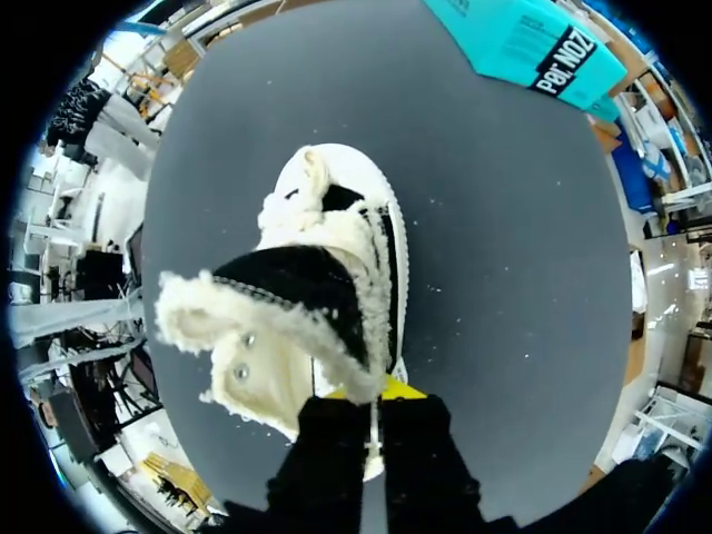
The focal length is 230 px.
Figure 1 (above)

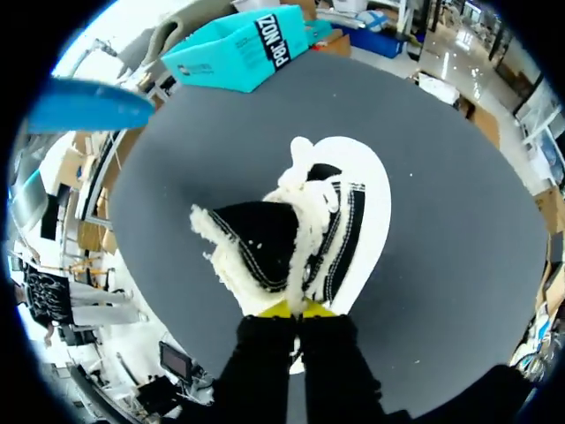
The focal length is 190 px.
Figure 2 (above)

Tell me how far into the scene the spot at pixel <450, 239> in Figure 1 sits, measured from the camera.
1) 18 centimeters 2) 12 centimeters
1
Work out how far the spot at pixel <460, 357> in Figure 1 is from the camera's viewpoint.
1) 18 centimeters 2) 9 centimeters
1
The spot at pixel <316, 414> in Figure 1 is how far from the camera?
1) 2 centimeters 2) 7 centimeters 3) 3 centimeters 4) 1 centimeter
2
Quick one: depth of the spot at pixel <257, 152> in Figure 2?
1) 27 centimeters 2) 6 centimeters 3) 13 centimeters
1
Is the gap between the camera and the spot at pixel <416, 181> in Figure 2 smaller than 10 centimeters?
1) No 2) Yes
1
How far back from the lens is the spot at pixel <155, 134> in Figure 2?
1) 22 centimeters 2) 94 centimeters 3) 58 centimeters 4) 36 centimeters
4
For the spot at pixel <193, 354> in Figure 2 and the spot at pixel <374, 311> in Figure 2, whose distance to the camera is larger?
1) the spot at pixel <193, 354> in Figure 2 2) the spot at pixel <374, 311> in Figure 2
1
